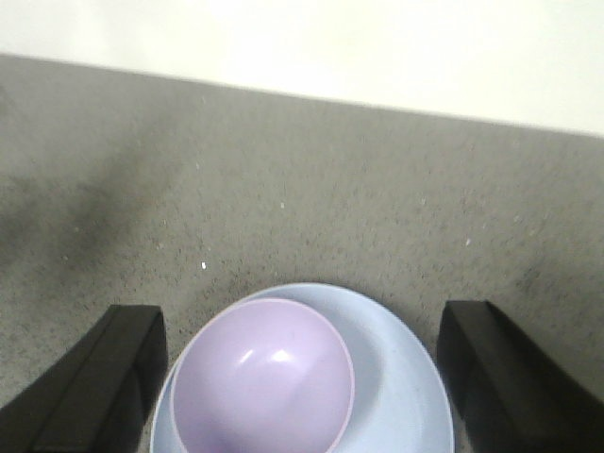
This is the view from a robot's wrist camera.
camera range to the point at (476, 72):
522 mm
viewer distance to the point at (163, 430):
363 mm
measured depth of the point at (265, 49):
600 mm
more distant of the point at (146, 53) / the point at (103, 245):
the point at (146, 53)
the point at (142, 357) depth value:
93 mm
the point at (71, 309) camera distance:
466 mm
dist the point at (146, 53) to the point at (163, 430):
526 mm
